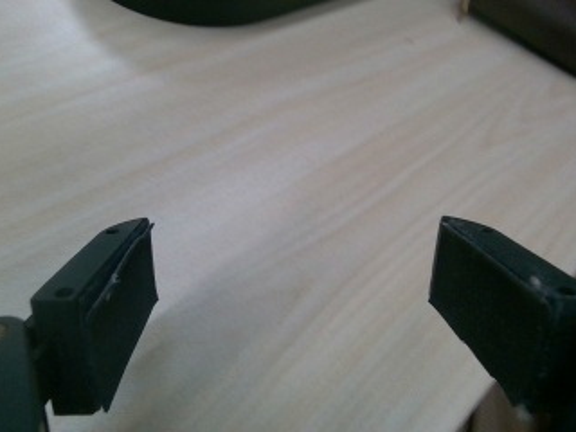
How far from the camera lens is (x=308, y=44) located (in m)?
0.219

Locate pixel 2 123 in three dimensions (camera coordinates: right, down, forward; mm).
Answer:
(-112, -37, 144)

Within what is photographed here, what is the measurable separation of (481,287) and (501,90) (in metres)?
0.209

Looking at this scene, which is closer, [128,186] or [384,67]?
[128,186]

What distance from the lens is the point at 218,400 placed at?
123 mm

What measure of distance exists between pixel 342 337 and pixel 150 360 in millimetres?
68

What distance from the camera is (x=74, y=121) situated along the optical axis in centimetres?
15.4

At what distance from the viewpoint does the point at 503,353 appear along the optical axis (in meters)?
0.079

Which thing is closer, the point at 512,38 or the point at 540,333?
the point at 540,333

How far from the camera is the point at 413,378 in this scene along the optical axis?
14.5cm

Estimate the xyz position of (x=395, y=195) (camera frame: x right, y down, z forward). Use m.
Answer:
(0.049, -0.010, 0.184)

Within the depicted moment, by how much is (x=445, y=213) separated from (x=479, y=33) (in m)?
0.161

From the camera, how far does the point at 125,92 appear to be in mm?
168

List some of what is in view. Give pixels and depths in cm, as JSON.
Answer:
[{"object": "pouch", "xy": [558, 27], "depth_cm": 26.2}]

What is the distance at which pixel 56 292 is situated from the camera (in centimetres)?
6.4

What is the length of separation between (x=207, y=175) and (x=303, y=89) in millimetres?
75

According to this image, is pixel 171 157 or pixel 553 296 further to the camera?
pixel 171 157

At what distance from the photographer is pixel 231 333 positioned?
13.4 cm
